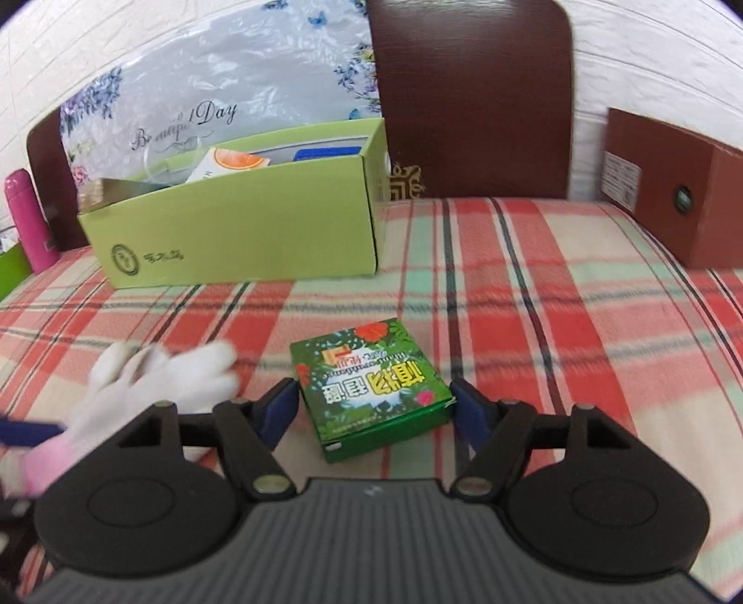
**Question:** Would a ruler show the green box at <372, 390> as wider than 10 cm? Yes or no?
**Answer:** No

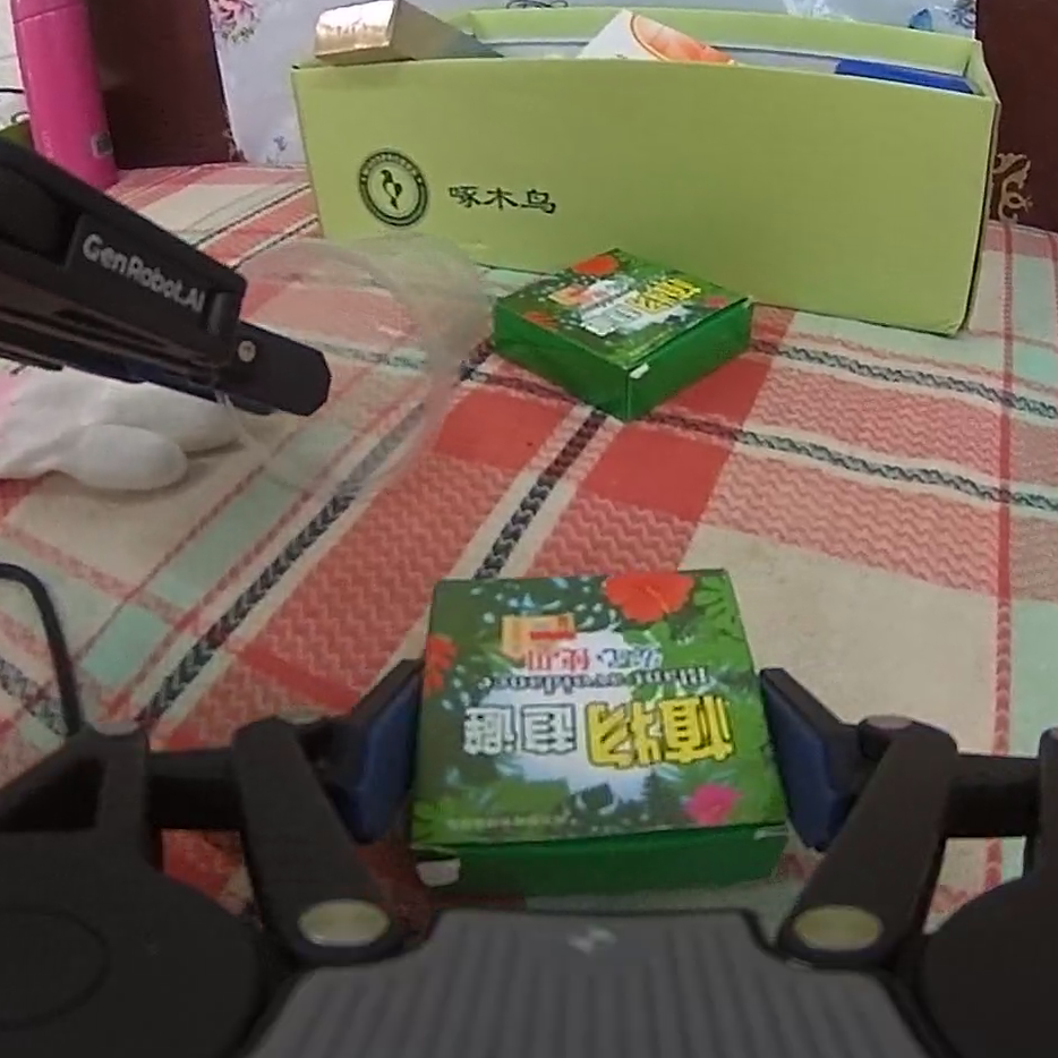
**Question:** Would a ruler show the green storage box at <615, 327> as wider than 5 cm? Yes or no?
**Answer:** Yes

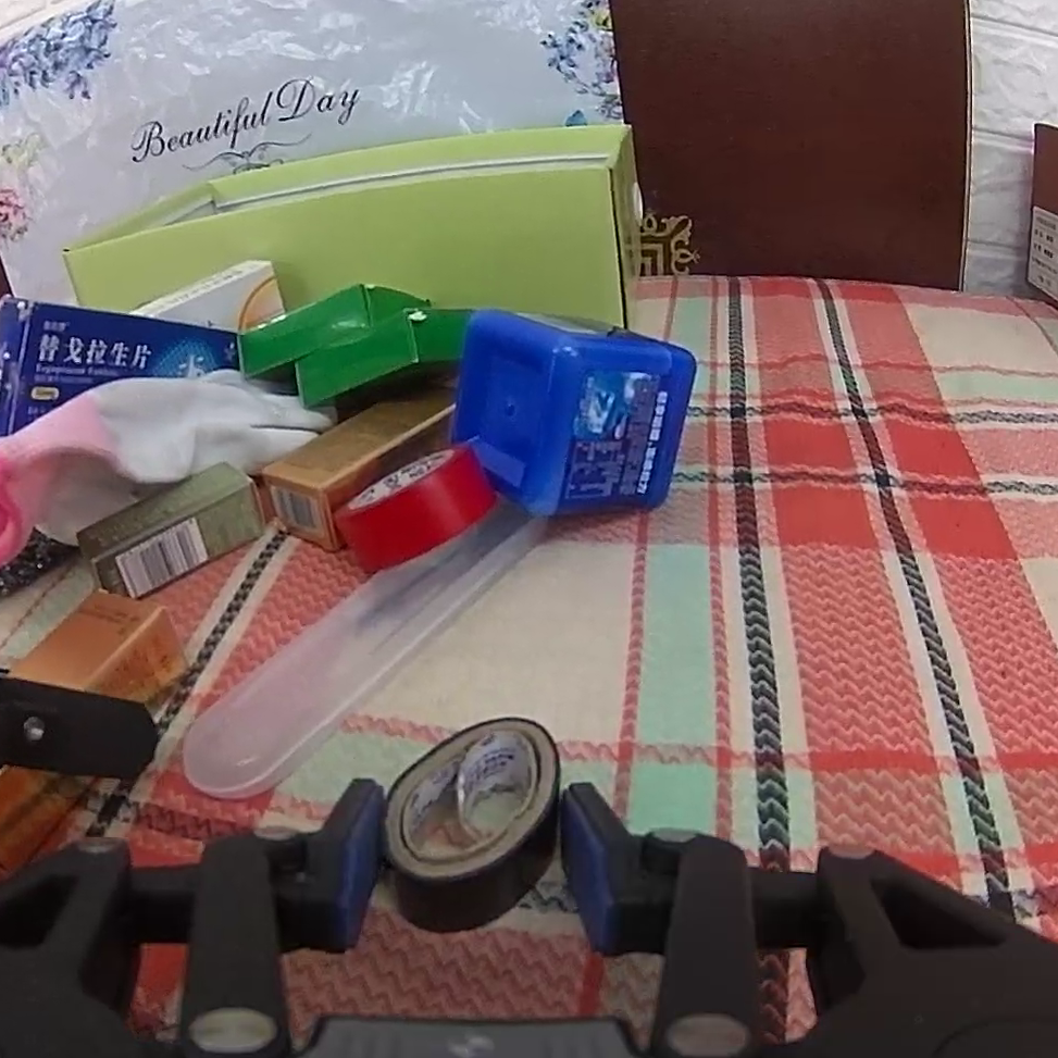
**Question:** Would a ruler show the blue case at <572, 410> as wider than 10 cm? Yes or no?
**Answer:** No

